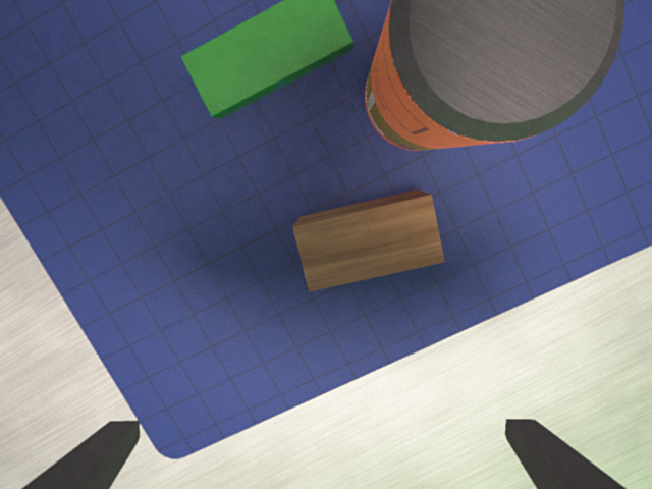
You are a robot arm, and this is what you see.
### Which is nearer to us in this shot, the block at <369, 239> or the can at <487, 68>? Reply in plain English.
It looks like the can is nearer.

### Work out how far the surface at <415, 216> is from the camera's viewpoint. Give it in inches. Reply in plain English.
Close to 8.2 in.

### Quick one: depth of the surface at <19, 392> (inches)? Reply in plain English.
Depth: 10.8 in.

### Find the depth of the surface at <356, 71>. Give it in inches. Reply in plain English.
9.2 in, roughly.

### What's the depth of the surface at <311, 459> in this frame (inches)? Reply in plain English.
Depth: 10.9 in.

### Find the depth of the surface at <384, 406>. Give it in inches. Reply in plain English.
Looks like 10.6 in.

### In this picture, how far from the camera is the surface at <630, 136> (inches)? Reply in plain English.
It's about 9.3 in away.

